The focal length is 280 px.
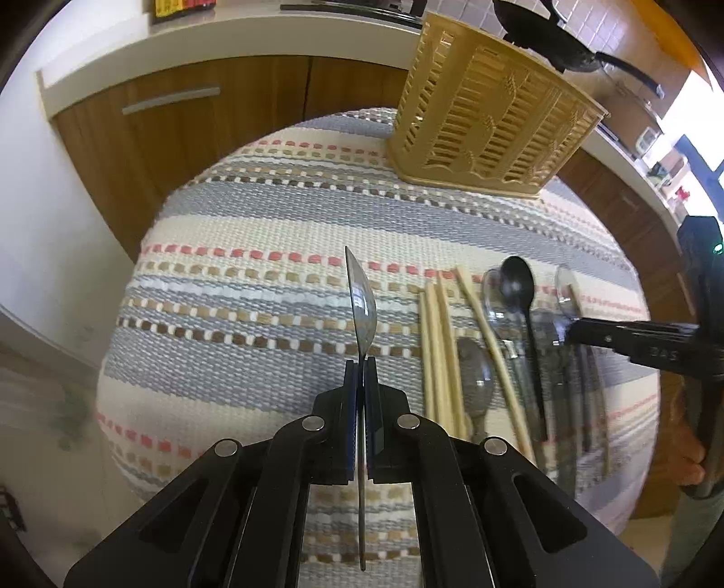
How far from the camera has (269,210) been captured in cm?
18.7

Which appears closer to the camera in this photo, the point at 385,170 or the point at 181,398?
the point at 181,398

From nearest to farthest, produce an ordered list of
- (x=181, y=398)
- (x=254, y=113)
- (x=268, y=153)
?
1. (x=181, y=398)
2. (x=268, y=153)
3. (x=254, y=113)

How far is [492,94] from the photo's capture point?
0.465 ft

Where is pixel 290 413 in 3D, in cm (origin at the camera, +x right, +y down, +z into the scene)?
(-3.8, 6.0, 13.5)

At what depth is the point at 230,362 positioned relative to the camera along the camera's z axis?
0.457 ft

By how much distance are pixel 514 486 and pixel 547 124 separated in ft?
0.84

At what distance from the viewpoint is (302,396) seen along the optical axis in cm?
14.0

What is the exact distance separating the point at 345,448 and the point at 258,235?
0.494 ft

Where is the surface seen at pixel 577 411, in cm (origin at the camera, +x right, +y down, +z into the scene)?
(17.9, 9.3, 16.6)

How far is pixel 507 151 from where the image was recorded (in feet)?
0.64

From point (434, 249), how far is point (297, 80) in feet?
0.85

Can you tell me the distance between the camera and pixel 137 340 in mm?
129

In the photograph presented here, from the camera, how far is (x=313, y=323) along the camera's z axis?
0.520 feet

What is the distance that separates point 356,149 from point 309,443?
24.5 centimetres

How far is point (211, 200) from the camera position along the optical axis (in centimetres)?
18.1

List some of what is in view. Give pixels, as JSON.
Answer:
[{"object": "clear spoon", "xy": [363, 308]}]

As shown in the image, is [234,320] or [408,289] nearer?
[234,320]
